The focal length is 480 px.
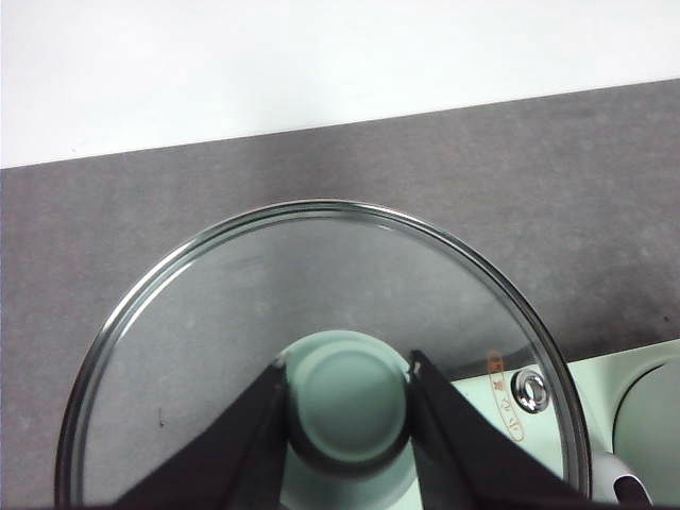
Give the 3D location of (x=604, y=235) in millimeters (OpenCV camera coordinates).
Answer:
(259, -20, 491)

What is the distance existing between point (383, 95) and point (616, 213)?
27.4cm

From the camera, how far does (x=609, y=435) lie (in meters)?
0.343

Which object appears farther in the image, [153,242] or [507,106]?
[507,106]

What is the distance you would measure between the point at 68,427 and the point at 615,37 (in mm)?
596

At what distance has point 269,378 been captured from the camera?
106 mm

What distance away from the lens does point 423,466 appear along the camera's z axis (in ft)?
0.338

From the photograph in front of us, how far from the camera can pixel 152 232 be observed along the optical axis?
1.539 feet

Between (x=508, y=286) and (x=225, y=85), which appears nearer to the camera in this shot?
(x=508, y=286)

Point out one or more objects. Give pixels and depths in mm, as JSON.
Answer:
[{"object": "lid", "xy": [318, 350], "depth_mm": 110}]

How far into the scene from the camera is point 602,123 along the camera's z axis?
1.839ft

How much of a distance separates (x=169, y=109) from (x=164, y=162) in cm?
6.1

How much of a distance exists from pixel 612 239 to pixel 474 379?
396 millimetres

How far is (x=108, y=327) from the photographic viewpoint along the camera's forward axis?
0.150 meters

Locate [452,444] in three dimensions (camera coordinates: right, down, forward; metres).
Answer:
(0.017, 0.032, 0.081)

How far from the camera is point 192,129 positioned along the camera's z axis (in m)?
0.503

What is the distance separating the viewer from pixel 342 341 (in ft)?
0.363

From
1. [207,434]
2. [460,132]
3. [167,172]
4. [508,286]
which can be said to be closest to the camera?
[207,434]
